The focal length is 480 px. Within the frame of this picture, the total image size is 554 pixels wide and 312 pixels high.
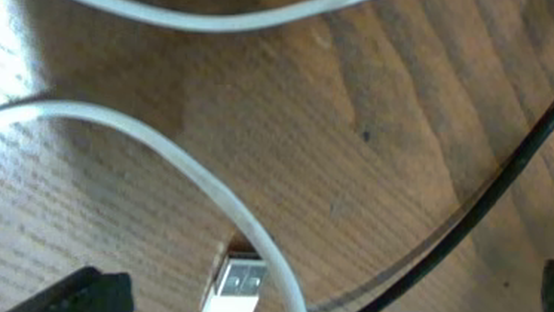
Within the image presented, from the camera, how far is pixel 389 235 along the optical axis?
15.3 centimetres

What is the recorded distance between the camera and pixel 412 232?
155 mm

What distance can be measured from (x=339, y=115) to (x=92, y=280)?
0.067 m

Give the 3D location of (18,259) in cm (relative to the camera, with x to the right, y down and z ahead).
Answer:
(-6.1, 2.4, 12.6)

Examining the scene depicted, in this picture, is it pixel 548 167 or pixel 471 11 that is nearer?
pixel 471 11

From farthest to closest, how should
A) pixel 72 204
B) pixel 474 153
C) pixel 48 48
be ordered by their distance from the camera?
1. pixel 474 153
2. pixel 72 204
3. pixel 48 48

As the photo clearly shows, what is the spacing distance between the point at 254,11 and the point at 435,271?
0.114m

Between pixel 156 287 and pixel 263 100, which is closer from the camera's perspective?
pixel 263 100

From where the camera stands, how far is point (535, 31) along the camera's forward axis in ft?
0.415

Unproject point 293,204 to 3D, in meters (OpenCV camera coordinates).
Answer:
(0.005, 0.013, 0.137)

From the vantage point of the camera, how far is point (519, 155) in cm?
14.8

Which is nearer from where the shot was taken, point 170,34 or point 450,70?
point 170,34

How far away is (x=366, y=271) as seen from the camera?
0.159 m

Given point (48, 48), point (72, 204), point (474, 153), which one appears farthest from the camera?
point (474, 153)

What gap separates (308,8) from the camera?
0.108 meters

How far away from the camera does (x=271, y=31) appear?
0.109m

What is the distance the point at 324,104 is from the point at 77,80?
0.057 meters

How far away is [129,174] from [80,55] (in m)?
0.031

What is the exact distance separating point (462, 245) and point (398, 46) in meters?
0.082

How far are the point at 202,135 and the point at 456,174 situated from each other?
3.14 inches

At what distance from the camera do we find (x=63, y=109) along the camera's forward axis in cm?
10.7

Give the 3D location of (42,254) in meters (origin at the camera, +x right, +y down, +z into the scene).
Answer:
(-0.056, 0.024, 0.126)

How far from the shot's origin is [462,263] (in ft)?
0.559
